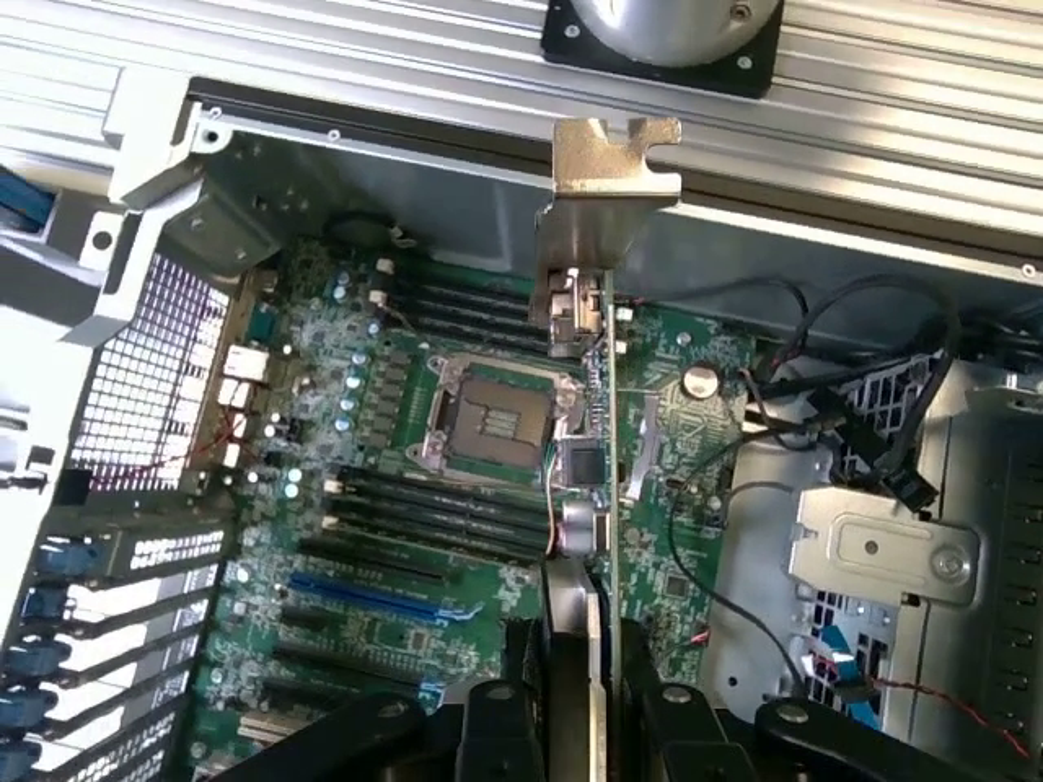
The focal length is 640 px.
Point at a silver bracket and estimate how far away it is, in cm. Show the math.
Location: (859, 546)
Edges: (800, 533), (977, 568)
Span in the image = sqrt((977 - 800)^2 + (568 - 533)^2) = 180 px
Physical span ≈ 8.2 cm
Distance = focal length * physical span / span in the image = 640 * 8.2 / 180 = 29.2 cm
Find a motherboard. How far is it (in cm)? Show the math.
Location: (411, 430)
Edges: (236, 507), (717, 559)
Span in the image = sqrt((717 - 236)^2 + (559 - 507)^2) = 484 px
Physical span ≈ 29.0 cm
Distance = focal length * physical span / span in the image = 640 * 29.0 / 484 = 38.3 cm
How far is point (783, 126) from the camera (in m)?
0.436
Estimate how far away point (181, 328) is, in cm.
32.5
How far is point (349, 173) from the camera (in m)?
0.291
